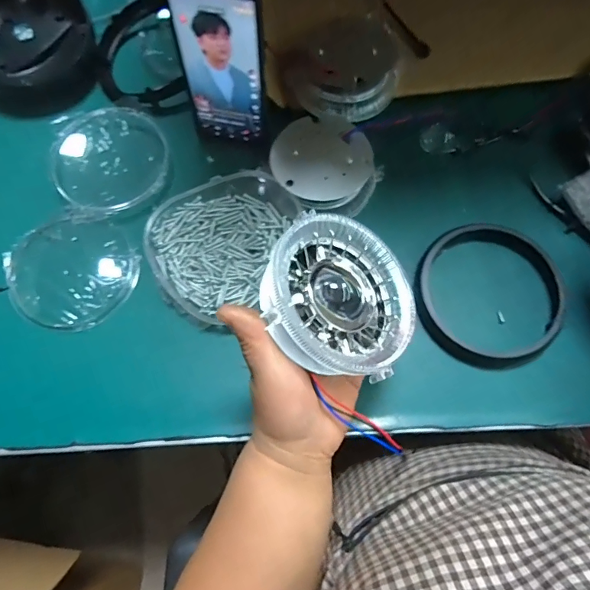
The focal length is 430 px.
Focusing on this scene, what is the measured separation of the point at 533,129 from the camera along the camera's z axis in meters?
0.455

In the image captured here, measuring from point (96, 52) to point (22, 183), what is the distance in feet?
0.565

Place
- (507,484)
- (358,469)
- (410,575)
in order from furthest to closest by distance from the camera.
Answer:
(358,469)
(507,484)
(410,575)

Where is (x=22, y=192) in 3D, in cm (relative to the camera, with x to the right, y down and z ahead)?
(-31.0, -11.6, 48.9)

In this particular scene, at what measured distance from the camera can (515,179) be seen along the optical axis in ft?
1.479

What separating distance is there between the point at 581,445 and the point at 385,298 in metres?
0.386

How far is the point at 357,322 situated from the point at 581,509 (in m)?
0.178

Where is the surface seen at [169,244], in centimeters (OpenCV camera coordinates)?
(-12.2, -4.9, 41.8)

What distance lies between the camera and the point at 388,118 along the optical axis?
18.19 inches

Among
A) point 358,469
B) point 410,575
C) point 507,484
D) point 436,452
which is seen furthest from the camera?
point 358,469

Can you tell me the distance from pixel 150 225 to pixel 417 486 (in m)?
0.337

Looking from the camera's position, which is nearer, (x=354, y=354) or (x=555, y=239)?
(x=354, y=354)

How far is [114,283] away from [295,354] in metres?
0.222

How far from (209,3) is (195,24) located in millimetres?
23

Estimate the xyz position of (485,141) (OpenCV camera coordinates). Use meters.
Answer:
(0.204, -0.165, 0.460)

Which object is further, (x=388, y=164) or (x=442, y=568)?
(x=388, y=164)

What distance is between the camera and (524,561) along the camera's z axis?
0.805 ft

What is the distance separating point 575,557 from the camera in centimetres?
23.2

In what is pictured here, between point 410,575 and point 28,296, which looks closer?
point 410,575

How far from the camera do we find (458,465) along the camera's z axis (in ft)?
1.185

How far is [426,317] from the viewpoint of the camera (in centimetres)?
39.5

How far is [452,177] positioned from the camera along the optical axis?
461mm

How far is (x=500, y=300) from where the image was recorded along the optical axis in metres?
0.410
